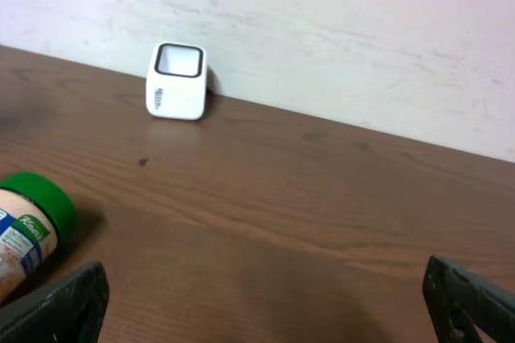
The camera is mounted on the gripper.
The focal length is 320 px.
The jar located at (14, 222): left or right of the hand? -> Left.
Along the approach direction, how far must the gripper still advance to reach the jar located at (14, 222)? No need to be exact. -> About 10 cm.
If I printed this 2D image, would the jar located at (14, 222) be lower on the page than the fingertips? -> No.
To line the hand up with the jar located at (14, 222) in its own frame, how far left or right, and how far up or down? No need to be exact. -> Left 17 cm; down 5 cm.
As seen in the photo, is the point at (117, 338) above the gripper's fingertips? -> No.
